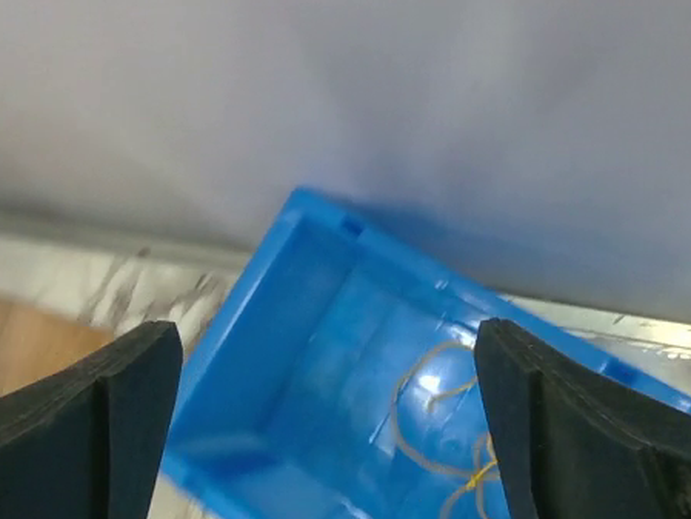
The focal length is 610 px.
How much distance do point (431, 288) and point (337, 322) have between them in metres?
0.116

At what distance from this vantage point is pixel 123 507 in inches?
4.41

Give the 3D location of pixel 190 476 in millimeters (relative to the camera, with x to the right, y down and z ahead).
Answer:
(-72, 100, 280)

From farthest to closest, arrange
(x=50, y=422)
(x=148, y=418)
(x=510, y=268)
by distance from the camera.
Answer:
(x=510, y=268)
(x=148, y=418)
(x=50, y=422)

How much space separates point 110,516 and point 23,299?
395mm

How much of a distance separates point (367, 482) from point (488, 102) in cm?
26.0

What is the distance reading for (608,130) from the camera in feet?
0.596

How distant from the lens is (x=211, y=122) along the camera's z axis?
0.243 m

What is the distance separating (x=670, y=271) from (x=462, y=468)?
160 millimetres

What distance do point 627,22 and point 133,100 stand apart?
0.181 metres

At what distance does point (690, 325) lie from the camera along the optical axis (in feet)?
1.265

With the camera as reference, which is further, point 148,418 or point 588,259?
point 588,259

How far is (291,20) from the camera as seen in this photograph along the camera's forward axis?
0.535ft

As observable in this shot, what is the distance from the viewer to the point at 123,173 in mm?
331

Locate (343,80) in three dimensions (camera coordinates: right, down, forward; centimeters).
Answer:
(0.0, -5.6, 18.9)

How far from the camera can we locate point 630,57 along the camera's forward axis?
0.146m

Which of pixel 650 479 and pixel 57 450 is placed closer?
pixel 650 479

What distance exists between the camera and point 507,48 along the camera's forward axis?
0.155 metres

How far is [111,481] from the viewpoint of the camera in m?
0.107

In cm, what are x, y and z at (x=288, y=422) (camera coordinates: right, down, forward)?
(-3.6, 10.3, 38.4)

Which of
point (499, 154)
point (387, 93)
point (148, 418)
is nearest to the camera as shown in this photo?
point (148, 418)

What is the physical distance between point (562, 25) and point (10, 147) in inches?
11.81

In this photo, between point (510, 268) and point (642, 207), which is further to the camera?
point (510, 268)
